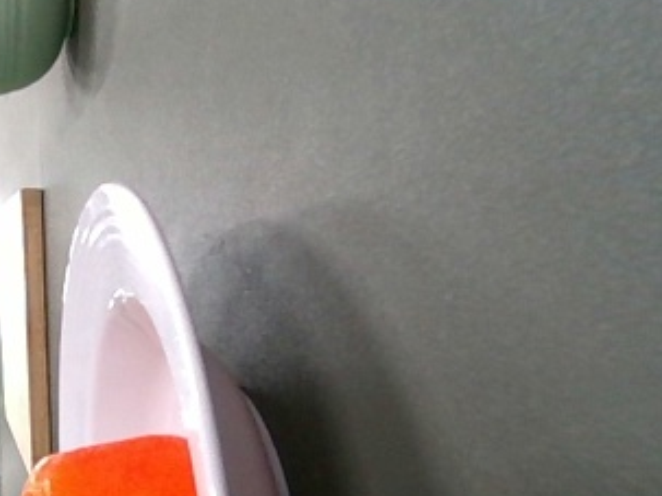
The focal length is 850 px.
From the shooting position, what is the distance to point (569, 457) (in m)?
0.116

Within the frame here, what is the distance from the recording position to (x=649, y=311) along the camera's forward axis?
0.105 metres

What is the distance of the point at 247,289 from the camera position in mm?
226

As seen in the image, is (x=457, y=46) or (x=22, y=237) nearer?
(x=457, y=46)

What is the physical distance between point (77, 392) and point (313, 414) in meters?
0.143

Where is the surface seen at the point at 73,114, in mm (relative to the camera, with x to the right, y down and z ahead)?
(-151, -78, 492)

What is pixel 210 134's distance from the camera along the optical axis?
0.841ft

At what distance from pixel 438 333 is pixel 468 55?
0.044m

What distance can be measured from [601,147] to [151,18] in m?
0.241

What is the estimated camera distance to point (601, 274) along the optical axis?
0.367ft

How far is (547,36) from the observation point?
0.122 metres

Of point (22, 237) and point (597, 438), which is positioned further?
point (22, 237)

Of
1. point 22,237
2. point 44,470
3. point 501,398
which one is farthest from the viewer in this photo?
point 22,237

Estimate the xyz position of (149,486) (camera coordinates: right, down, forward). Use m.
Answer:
(-0.043, 0.056, 0.192)

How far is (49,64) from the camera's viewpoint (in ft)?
1.618

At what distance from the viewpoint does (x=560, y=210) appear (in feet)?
0.390

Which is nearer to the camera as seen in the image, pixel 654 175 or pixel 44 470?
pixel 654 175

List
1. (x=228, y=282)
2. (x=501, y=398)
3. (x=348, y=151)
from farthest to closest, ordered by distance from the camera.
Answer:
(x=228, y=282), (x=348, y=151), (x=501, y=398)

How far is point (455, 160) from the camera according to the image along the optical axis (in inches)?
5.56

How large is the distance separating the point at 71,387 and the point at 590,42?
0.789ft

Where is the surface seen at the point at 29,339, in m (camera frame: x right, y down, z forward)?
(-0.244, 0.073, 0.658)

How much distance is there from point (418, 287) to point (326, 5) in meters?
0.069
